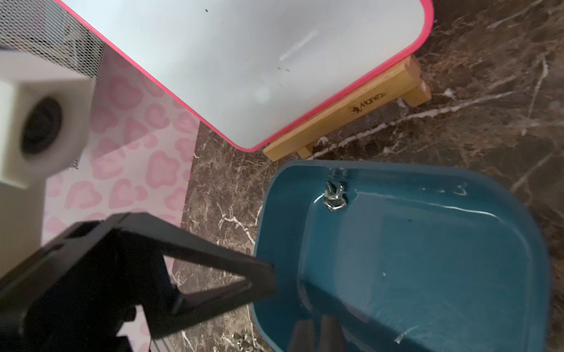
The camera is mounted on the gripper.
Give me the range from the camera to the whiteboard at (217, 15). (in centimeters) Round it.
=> 25 cm
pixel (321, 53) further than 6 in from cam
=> yes
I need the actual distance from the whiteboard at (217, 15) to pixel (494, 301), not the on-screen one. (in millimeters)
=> 298 mm
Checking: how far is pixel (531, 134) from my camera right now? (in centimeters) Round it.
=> 18 cm
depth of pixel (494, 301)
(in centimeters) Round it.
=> 17 cm
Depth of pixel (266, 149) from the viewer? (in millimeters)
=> 336 mm
